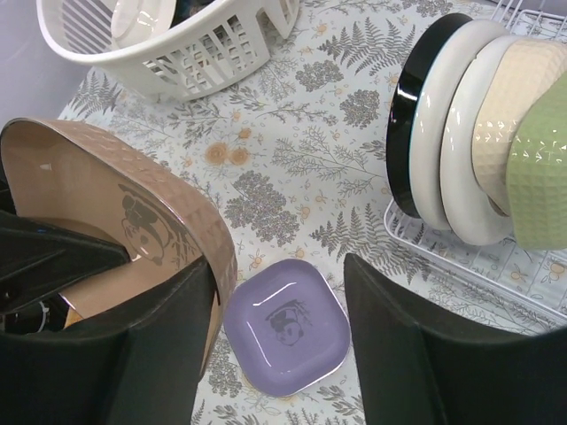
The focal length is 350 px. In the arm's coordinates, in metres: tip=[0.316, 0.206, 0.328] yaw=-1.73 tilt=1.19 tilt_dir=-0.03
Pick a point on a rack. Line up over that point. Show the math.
Rack: pixel (528, 279)
Going straight down, the gripper lands at: (358, 302)
Error right in the picture ≈ 0.190 m
Error up in the picture ≈ 0.022 m
Picture right, in the arm's axes = (cos(yaw), sin(yaw)) = (cos(-1.73), sin(-1.73)) = (-0.159, -0.987)
Picture up, in the arm's axes = (-sin(yaw), cos(yaw)) = (0.987, -0.159)
Move = error right * picture right + error up * picture up = 0.190 * (-0.159, -0.987) + 0.022 * (0.987, -0.159) = (-0.008, -0.191) m
New position = tip + move = (0.316, 0.206) + (-0.008, -0.191) = (0.308, 0.015) m
Distance to move = sqrt((-0.008)^2 + (-0.191)^2) = 0.191 m
Lined up already (within 0.02 m)? 0.191 >= 0.02, so no
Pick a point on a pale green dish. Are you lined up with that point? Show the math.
Pale green dish: pixel (536, 172)
Going straight down, the gripper lands at: (358, 302)
Error right in the picture ≈ 0.152 m
Error up in the picture ≈ 0.081 m
Picture right, in the arm's axes = (cos(yaw), sin(yaw)) = (cos(-1.73), sin(-1.73)) = (-0.159, -0.987)
Picture up, in the arm's axes = (-sin(yaw), cos(yaw)) = (0.987, -0.159)
Move = error right * picture right + error up * picture up = 0.152 * (-0.159, -0.987) + 0.081 * (0.987, -0.159) = (0.056, -0.163) m
New position = tip + move = (0.316, 0.206) + (0.056, -0.163) = (0.372, 0.043) m
Distance to move = sqrt(0.056^2 + (-0.163)^2) = 0.172 m
Lined up (within 0.02 m)? 0.172 >= 0.02, so no
